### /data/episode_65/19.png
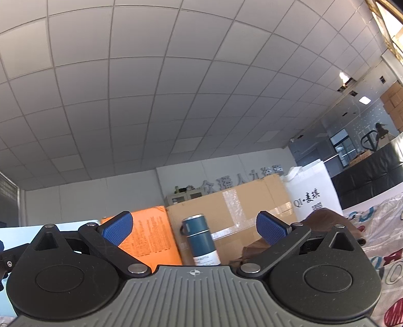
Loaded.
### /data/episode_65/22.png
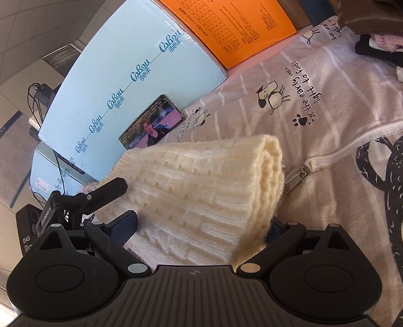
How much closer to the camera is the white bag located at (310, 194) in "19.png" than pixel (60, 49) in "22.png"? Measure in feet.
6.4 feet
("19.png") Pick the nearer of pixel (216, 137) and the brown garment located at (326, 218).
the brown garment located at (326, 218)
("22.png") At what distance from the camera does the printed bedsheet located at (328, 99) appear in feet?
0.5 feet
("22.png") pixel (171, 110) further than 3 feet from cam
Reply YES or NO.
NO
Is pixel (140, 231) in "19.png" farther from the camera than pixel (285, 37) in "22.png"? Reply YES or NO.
YES
